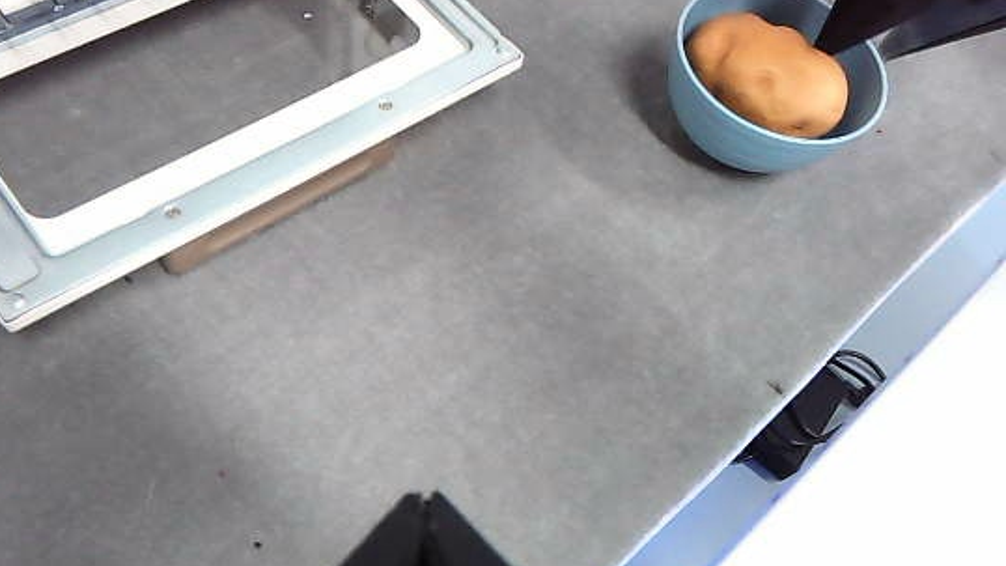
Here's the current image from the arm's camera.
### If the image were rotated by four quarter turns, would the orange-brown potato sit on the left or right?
Right.

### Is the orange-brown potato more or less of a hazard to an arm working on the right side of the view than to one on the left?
More.

